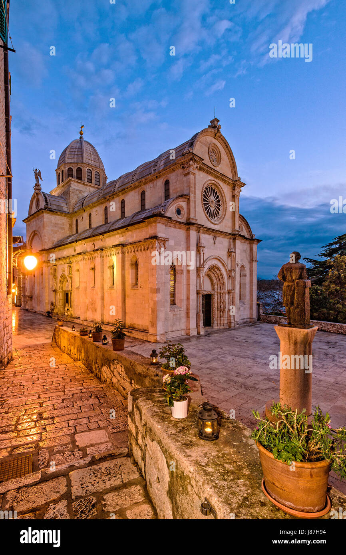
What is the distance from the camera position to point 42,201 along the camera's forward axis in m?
29.0

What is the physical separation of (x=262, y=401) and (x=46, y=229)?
29037mm

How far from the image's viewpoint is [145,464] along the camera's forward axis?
149 inches

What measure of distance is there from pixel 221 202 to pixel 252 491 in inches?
745

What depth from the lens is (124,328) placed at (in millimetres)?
15586

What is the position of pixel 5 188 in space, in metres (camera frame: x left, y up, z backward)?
(7.05, 3.77, -10.30)

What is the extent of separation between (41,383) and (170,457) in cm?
712

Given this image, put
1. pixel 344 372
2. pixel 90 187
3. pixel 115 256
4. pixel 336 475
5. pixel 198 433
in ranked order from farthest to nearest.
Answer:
pixel 90 187 > pixel 115 256 > pixel 344 372 > pixel 336 475 > pixel 198 433

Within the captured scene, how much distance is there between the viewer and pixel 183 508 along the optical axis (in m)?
2.57

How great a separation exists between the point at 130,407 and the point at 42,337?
45.8 ft

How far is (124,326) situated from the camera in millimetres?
15828

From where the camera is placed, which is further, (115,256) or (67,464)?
(115,256)

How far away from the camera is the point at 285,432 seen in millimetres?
2258

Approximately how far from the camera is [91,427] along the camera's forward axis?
5.72 metres

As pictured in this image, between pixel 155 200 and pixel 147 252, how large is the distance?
5.84 m

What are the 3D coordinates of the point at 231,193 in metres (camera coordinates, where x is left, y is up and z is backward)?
(-4.83, 6.97, -20.16)

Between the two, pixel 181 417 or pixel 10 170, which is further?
pixel 10 170

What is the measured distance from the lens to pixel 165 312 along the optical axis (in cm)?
1410

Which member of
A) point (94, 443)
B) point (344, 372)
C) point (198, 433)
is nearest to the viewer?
point (198, 433)

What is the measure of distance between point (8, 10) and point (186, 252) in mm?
12785

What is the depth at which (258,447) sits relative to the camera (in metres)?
2.28

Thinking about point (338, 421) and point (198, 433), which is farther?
point (338, 421)

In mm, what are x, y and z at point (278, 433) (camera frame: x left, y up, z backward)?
(-971, -1430, -2246)
